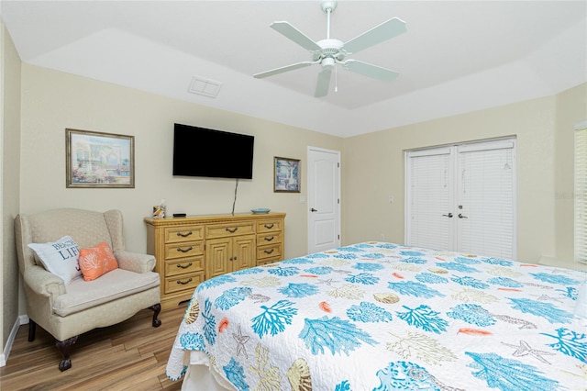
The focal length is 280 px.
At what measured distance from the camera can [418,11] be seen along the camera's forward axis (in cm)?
225

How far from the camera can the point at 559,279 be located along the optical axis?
5.70ft

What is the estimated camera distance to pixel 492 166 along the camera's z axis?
380 centimetres

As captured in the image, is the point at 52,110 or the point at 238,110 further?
the point at 238,110

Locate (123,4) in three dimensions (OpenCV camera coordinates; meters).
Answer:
(-1.34, -1.51, 2.19)

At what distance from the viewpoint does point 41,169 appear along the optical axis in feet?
8.60

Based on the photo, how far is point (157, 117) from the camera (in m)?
3.32

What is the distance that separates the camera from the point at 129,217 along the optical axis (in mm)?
3121

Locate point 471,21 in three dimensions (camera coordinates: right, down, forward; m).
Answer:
(1.52, -1.48, 2.37)

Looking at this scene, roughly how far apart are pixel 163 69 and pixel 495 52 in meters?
3.52

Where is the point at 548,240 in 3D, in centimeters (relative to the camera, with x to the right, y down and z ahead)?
(298, 53, 325)

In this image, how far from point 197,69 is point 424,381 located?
342 cm

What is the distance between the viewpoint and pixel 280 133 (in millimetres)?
4555

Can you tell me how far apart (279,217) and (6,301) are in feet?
9.17

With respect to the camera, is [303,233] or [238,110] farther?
[303,233]

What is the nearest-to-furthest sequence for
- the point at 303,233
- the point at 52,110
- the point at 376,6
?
the point at 376,6 < the point at 52,110 < the point at 303,233

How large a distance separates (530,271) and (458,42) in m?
2.14

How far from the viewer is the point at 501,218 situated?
12.2 feet

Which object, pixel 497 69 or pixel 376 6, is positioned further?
pixel 497 69

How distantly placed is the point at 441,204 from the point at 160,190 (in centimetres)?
401

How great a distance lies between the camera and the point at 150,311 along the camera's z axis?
9.69ft

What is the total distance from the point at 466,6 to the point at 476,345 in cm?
245

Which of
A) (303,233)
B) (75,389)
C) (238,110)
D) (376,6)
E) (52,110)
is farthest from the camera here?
(303,233)
